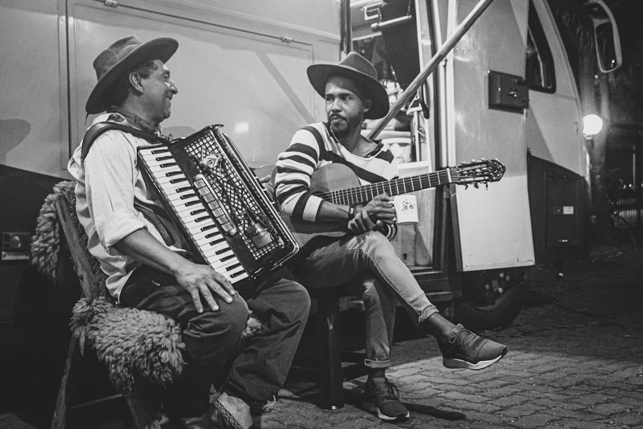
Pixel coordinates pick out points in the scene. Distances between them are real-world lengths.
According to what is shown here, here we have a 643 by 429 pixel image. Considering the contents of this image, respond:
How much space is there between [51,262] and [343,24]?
2.40 m

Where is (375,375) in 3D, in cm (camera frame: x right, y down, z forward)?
(26, 76, 302)

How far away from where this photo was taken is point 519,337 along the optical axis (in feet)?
15.3

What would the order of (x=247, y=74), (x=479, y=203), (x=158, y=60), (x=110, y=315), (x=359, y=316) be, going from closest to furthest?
(x=110, y=315) < (x=158, y=60) < (x=247, y=74) < (x=479, y=203) < (x=359, y=316)

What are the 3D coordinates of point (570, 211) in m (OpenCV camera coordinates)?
(2.08, -0.03, 5.36)

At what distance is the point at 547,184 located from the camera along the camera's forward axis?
5.17m

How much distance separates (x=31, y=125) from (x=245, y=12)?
1383 mm

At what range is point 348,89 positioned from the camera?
3.53 meters

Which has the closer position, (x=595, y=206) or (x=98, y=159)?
(x=98, y=159)

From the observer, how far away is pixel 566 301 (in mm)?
6242

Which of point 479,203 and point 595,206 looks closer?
point 479,203

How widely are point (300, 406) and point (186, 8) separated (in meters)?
2.10

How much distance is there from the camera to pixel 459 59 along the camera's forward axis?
423 cm

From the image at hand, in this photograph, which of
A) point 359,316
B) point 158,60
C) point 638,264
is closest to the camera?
point 158,60

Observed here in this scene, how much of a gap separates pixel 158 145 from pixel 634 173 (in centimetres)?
1587

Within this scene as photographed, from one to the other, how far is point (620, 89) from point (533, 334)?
13658 millimetres

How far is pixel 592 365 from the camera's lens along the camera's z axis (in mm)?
3762

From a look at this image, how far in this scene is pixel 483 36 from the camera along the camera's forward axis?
438cm

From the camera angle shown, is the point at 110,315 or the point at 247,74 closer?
the point at 110,315

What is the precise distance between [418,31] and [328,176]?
1488 millimetres

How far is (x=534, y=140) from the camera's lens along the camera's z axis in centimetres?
510

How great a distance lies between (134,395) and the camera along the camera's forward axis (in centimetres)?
221

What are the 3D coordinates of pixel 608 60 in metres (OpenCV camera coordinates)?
(2.26, -1.22, 5.05)
